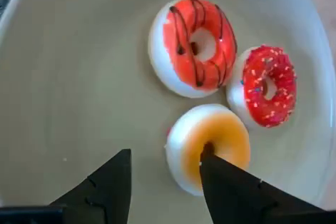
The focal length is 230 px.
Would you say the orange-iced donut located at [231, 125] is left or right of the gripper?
right

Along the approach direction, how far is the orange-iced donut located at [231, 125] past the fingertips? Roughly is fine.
0.02 metres

